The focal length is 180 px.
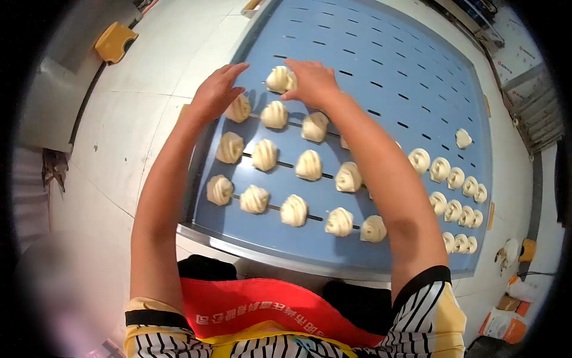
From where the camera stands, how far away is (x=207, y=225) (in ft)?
1.260

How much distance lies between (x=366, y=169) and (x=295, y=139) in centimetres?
21.0

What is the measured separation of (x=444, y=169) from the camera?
36.4 cm

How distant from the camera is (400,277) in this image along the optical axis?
6.74 inches

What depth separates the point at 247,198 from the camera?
34.7cm

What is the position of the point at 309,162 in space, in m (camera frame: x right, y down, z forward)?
(0.034, -0.035, 0.350)

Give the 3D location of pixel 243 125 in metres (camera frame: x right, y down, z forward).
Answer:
(-0.113, -0.130, 0.405)

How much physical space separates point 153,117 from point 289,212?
0.787 m

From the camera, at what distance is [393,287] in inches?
6.96

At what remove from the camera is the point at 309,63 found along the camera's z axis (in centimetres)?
29.6

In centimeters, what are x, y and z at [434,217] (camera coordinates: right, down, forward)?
(17.7, 4.5, 17.3)

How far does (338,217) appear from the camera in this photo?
0.355 metres

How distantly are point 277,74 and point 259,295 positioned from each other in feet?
1.600

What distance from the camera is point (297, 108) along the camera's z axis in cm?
41.1

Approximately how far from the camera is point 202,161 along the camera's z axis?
15.20 inches
